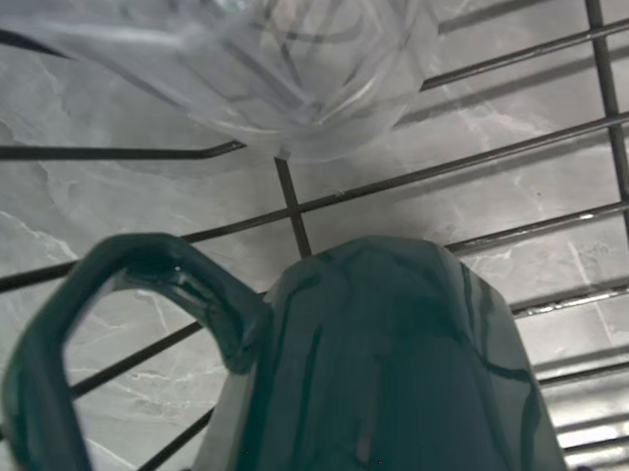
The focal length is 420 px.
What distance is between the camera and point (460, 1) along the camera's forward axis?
0.455 feet

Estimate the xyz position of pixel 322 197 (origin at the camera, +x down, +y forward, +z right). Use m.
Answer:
(-0.013, 0.164, 0.004)

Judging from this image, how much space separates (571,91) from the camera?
13.2 centimetres

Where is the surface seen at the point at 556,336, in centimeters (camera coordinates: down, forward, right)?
(3.6, 14.5, 9.2)

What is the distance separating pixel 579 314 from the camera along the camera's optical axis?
0.465 ft

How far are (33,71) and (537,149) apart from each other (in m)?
0.196

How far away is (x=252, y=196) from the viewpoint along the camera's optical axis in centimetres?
17.2

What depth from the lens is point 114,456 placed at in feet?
0.660

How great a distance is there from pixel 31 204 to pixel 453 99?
0.174 meters

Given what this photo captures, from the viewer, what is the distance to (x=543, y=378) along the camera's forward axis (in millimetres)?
148

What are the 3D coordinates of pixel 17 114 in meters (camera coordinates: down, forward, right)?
(-0.045, 0.195, -0.115)

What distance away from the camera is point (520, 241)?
0.144m

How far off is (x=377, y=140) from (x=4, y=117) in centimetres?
15.1

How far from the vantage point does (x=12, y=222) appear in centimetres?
20.1

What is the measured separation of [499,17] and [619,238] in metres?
0.085

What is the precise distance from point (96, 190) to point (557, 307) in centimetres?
18.6

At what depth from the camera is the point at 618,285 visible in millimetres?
137
